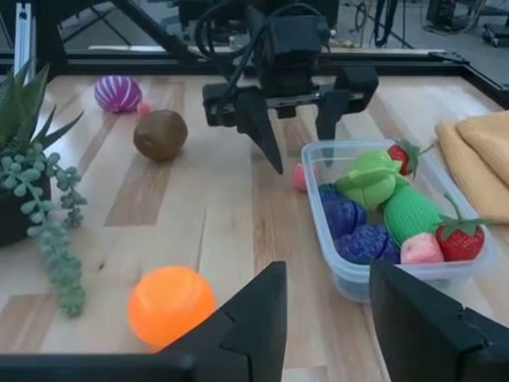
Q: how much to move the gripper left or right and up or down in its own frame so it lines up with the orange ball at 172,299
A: left: 8.2 centimetres; down: 7.1 centimetres
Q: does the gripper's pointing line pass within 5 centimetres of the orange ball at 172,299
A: no
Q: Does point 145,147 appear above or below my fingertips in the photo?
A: above
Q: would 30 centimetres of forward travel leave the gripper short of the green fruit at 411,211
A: no
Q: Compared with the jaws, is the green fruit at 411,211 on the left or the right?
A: right
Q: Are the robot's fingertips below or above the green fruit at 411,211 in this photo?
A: below
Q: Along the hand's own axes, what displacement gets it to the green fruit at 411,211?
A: right: 8.1 centimetres; down: 4.8 centimetres; forward: 17.9 centimetres
